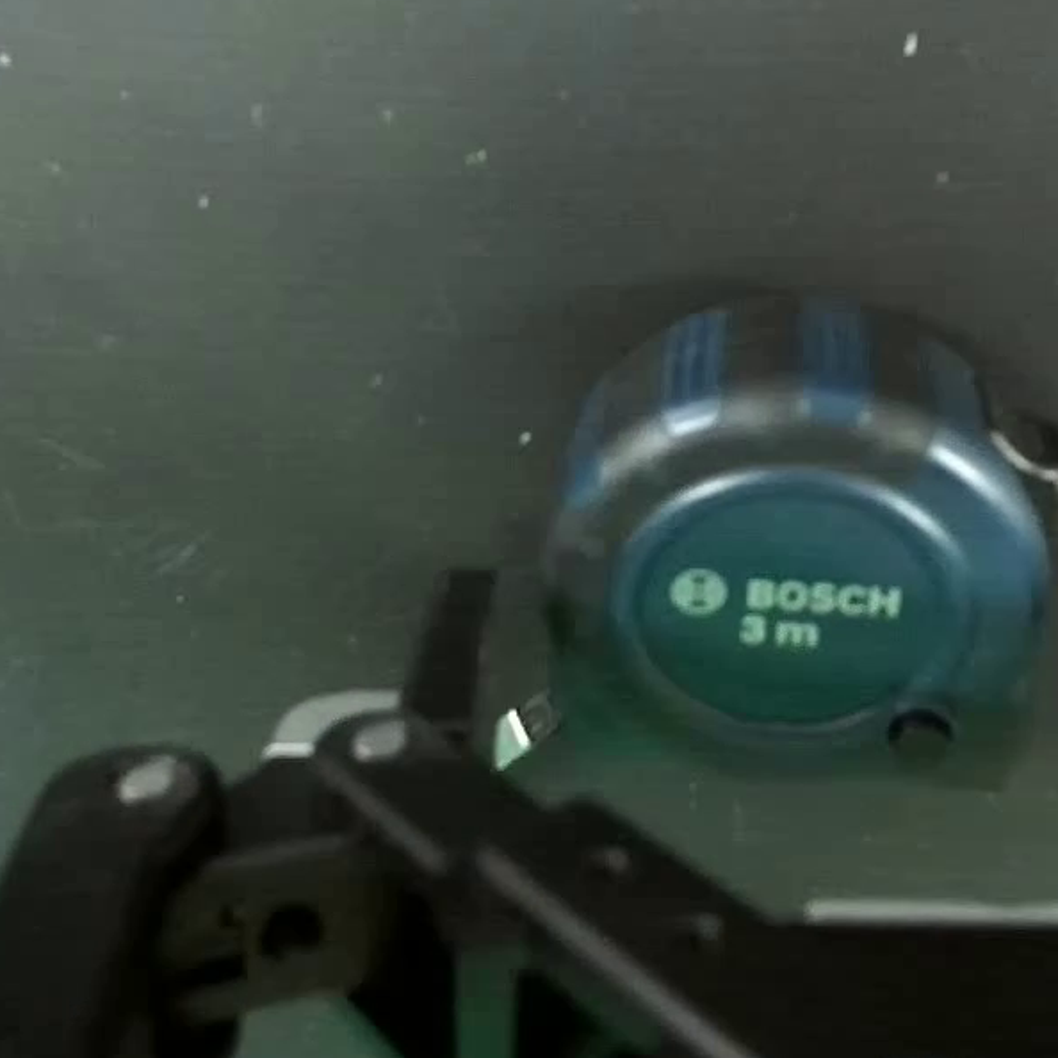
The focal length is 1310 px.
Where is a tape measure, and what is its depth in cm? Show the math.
Location: (797, 535)
Edge pixels: (563, 494), (1047, 555)
Apparent span = sqrt((1047 - 563)^2 + (555 - 494)^2) = 488 px
True span: about 5.6 cm
Distance = focal length * true span / apparent span = 1310 * 5.6 / 488 = 15.0 cm
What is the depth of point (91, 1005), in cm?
8.3
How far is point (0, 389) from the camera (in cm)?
19.1
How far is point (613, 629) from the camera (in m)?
0.16
